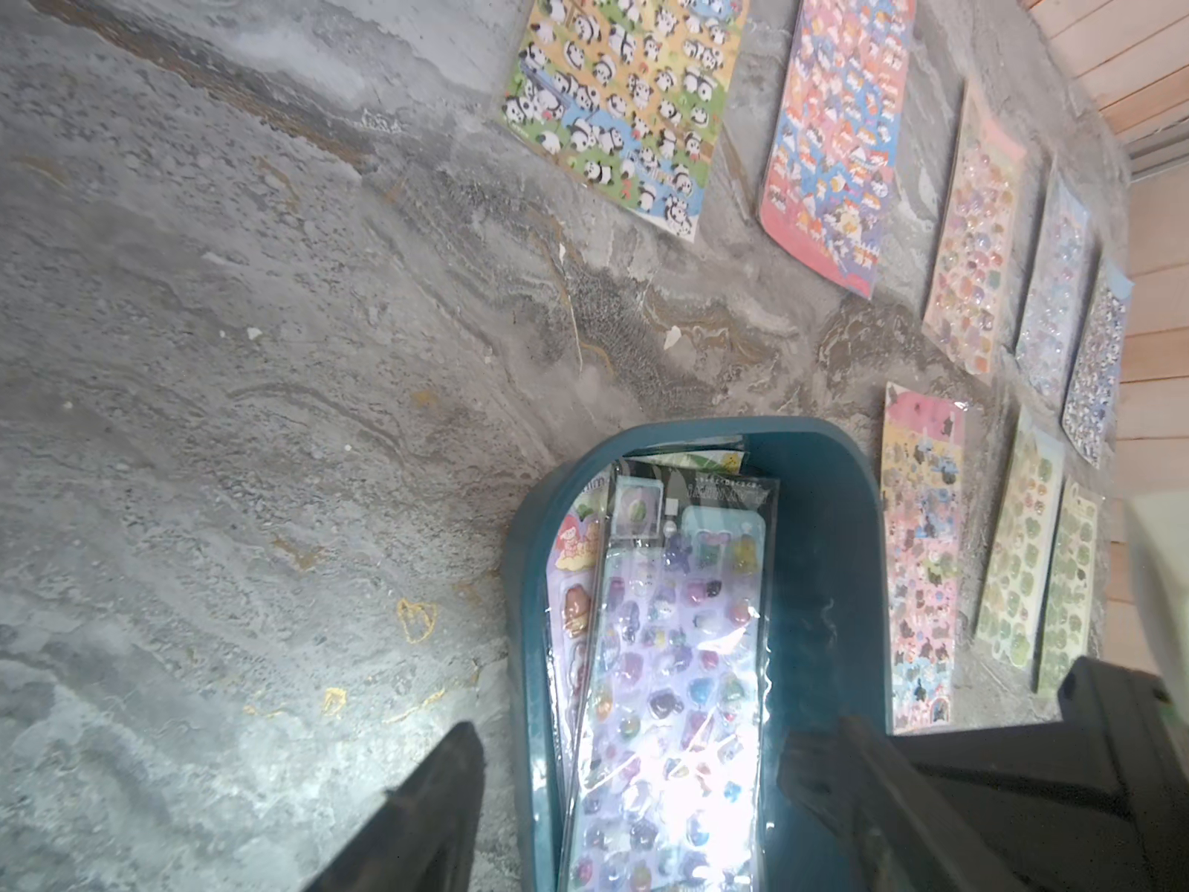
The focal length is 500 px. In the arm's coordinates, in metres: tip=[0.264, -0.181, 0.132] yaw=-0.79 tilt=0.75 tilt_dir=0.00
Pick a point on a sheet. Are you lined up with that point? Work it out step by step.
Sheet: pixel (614, 100)
Spot straight below the gripper: (491, 605)
Error right in the image ~ 0.049 m
Error up in the image ~ 0.201 m
Image right, in the arm's axes = (cos(yaw), sin(yaw)) = (cos(-0.79), sin(-0.79)) = (0.704, -0.710)
Image up, in the arm's axes = (-sin(yaw), cos(yaw)) = (0.710, 0.704)
Move = error right * image right + error up * image up = 0.049 * (0.704, -0.710) + 0.201 * (0.710, 0.704) = (0.177, 0.107) m
New position = tip + move = (0.264, -0.181) + (0.177, 0.107) = (0.441, -0.074) m
Distance to move = sqrt(0.177**2 + 0.107**2) = 0.207 m
Lined up (within 0.02 m)? 0.207 >= 0.02, so no
